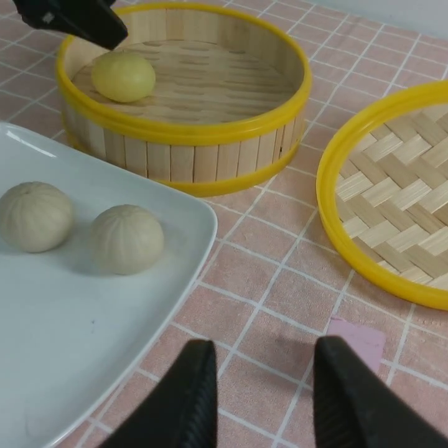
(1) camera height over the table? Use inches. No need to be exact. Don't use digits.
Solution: twelve inches
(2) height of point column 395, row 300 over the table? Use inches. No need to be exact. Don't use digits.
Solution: zero inches
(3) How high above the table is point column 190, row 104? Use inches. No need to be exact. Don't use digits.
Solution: one inch
